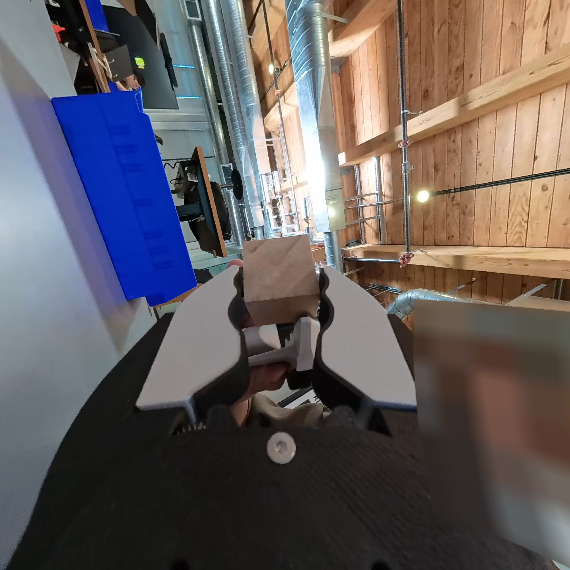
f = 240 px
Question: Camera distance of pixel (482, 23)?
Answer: 189.9 cm.

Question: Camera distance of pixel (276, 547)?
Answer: 3.8 cm.

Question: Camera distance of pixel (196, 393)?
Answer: 6.4 cm.

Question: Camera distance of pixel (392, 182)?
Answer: 296.6 cm.

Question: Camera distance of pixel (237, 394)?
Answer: 7.4 cm.

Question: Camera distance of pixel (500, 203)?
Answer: 210.8 cm.

